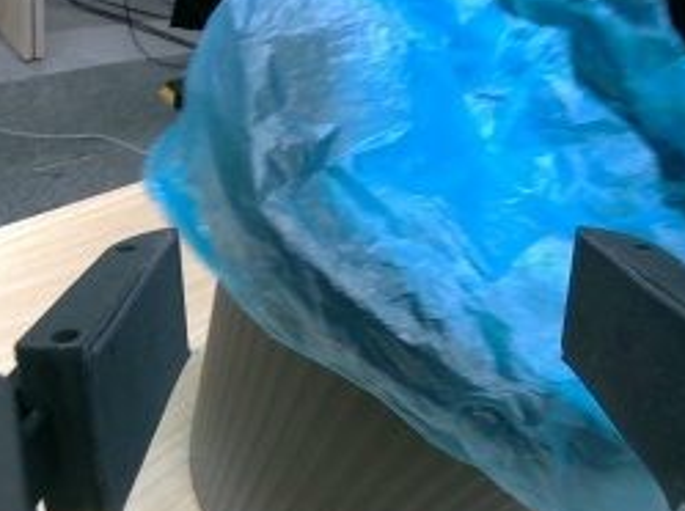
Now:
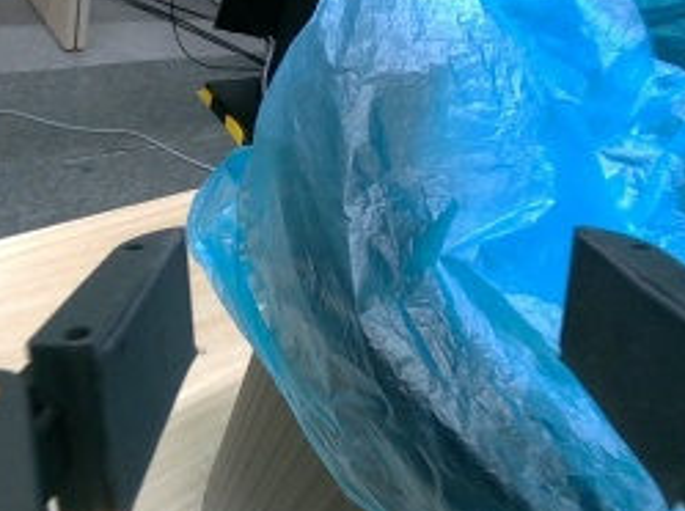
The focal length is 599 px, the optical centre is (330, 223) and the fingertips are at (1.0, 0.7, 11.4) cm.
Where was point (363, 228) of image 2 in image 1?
[262, 145]
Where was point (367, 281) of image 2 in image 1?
[266, 180]
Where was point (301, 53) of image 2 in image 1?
[217, 25]
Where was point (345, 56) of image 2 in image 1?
[249, 24]
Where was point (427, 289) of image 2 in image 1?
[322, 189]
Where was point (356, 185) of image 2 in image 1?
[257, 116]
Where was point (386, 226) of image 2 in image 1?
[281, 144]
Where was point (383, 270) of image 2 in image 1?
[279, 173]
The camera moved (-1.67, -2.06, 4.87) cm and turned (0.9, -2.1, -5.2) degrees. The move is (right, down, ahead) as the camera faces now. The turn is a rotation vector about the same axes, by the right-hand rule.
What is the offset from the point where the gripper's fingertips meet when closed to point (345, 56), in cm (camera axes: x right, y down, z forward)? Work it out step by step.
In image 1: (249, 24)
Lens distortion: small
Without the rotation = (249, 24) rotated by (-0.9, 2.1, 5.2) degrees = (289, 30)
Shift in x = 289 - 345 = -56 px
Pixels from centre = 289 - 330 = -41 px
Depth = (focal length * move right - pixels from centre * move ahead) / shift = (599 * (-1.67) - (-41) * 4.87) / (-56) = (-1000.33 - (-199.67)) / (-56) = -800.66 / (-56) = 14.3 cm
Right of the camera = (x - centre x) * depth / focal length = (345 - 330) * 14.3 / 599 = 0.4 cm
Down from the camera = (y - centre y) * depth / focal length = (56 - 223) * 14.3 / 599 = -4.0 cm
Offset = (right, down, depth) - fingertips = (0.4, -4.0, 14.3) - (1.0, 0.7, 11.4) = (-0.6, -4.7, 2.9) cm
Between the fingers? no
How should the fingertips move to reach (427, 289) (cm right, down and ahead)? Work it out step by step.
In image 1: (322, 189)
Lens distortion: small
Without the rotation = (322, 189) rotated by (-0.9, 2.1, 5.2) degrees = (347, 199)
Shift in y = 199 - 289 = -90 px
Pixels from centre = 199 - 223 = -24 px
Depth = (focal length * move down - pixels from centre * move ahead) / shift = (599 * (-2.06) - (-24) * 4.87) / (-90) = (-1233.94 - (-116.88)) / (-90) = -1117.06 / (-90) = 12.4 cm
Right of the camera = (x - centre x) * depth / focal length = (427 - 330) * 12.4 / 599 = 2.0 cm
Down from the camera = (y - centre y) * depth / focal length = (289 - 223) * 12.4 / 599 = 1.4 cm
Offset = (right, down, depth) - fingertips = (2.0, 1.4, 12.4) - (1.0, 0.7, 11.4) = (1.0, 0.7, 1.0) cm
Between the fingers? maybe
